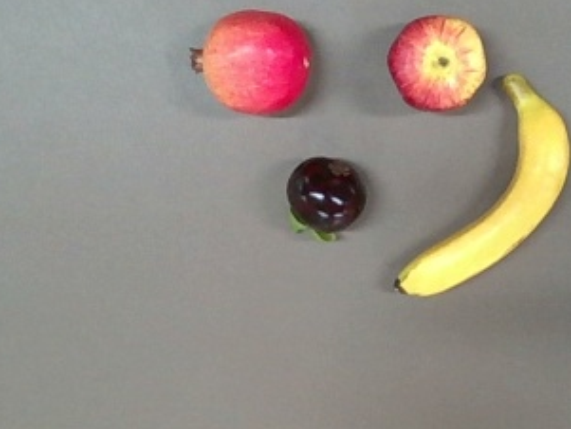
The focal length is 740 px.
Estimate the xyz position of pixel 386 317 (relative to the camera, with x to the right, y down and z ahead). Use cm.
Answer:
(8.6, 8.8, 61.8)

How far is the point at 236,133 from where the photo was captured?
24.03 inches

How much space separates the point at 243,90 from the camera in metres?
0.541

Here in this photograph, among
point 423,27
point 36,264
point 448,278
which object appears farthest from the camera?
point 36,264

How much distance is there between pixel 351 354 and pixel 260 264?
0.360 feet

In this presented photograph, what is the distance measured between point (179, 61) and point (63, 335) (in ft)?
0.843

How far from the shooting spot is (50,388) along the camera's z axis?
668mm

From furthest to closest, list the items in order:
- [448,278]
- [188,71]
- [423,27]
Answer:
[188,71] → [448,278] → [423,27]

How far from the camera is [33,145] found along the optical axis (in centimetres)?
63.4

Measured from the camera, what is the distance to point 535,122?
55.1 cm

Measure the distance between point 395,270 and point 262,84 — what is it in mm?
191

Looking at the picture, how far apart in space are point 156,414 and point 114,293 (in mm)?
116

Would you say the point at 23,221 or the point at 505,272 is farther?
the point at 23,221

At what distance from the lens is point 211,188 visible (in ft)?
2.035

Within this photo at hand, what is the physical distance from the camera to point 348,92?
59.4 cm

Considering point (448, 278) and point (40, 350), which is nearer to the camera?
point (448, 278)

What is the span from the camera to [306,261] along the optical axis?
61.9 centimetres

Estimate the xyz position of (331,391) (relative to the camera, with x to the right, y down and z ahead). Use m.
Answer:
(0.040, 0.156, 0.635)

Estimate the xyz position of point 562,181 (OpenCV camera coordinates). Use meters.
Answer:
(0.214, -0.026, 0.553)

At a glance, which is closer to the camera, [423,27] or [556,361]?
[423,27]

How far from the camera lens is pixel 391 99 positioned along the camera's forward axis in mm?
590

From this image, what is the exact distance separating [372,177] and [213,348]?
202 mm

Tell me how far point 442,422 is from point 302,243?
200mm
